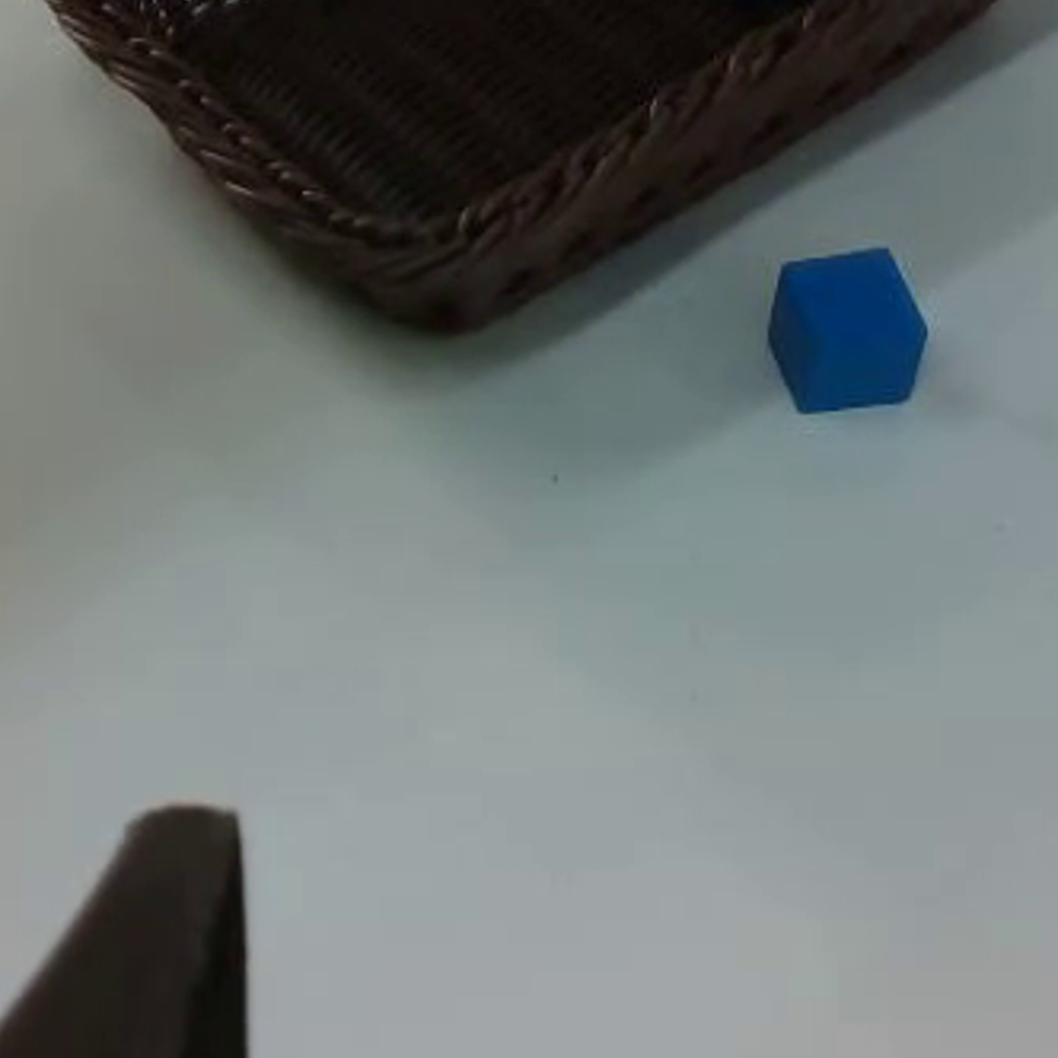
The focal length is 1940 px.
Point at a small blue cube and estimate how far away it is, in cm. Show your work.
Location: (849, 329)
Edges: (768, 340), (923, 321)
Size in the image = √((923 − 768)² + (340 − 321)²) = 156 px
True size ≈ 4.1 cm
Distance = focal length × true size / size in the image = 1940 × 4.1 / 156 = 51.0 cm
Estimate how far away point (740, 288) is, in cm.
54.4
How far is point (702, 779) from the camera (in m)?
0.444
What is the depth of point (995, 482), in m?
0.495
